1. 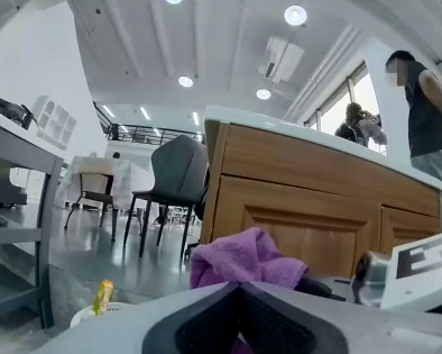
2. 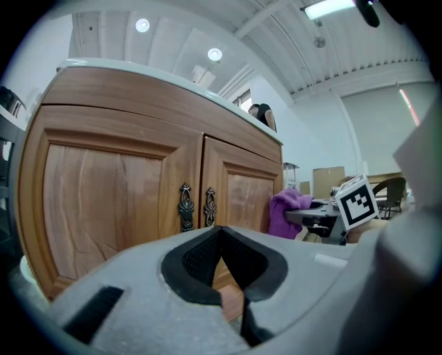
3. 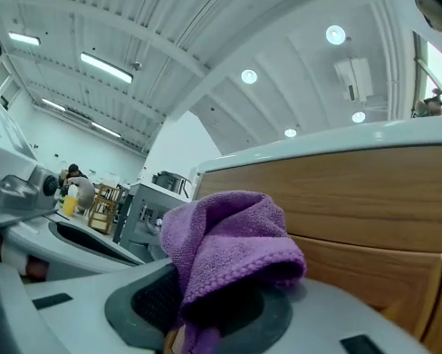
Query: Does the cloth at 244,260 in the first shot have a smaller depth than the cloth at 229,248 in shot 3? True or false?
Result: false
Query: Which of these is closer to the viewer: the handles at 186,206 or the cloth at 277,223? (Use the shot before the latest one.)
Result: the handles
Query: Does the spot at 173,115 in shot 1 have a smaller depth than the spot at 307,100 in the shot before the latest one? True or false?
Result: false
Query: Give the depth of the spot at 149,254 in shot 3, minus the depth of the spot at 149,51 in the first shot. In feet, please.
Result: -10.6 feet
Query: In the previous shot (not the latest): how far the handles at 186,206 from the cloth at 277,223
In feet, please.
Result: 0.7 feet
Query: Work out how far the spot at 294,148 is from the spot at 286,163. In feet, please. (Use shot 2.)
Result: 2.6 feet
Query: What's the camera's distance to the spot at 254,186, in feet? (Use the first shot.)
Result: 0.7 feet
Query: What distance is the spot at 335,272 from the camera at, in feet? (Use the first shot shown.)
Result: 0.6 feet
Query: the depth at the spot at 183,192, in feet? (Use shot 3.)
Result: 8.8 feet
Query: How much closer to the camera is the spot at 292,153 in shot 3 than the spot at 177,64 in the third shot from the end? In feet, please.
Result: 15.6 feet
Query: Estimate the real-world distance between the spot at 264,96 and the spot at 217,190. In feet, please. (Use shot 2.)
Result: 12.6 feet
